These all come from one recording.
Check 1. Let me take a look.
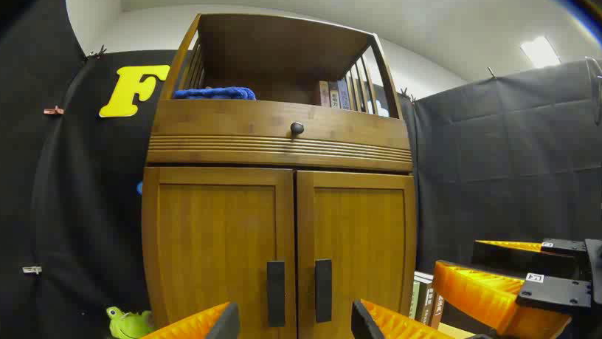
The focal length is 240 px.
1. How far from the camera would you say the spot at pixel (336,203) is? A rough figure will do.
About 45 cm.
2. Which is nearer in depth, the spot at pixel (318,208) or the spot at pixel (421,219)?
The spot at pixel (318,208).
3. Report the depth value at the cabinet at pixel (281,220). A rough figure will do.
About 41 cm.
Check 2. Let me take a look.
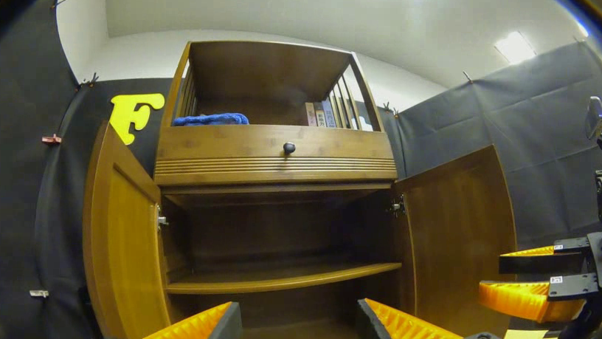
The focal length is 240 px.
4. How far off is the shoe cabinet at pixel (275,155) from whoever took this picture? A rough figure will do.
About 51 cm.
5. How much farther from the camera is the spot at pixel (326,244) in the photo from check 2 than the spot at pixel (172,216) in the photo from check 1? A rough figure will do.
44 cm.
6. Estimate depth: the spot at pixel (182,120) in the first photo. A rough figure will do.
About 42 cm.
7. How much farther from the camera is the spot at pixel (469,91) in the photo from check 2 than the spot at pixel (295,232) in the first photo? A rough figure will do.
68 cm.
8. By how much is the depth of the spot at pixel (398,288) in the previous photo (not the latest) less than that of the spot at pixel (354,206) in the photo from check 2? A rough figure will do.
31 cm.
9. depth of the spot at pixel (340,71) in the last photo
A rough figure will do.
About 89 cm.
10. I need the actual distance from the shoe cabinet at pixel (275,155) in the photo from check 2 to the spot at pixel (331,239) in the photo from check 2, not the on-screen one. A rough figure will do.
About 47 cm.
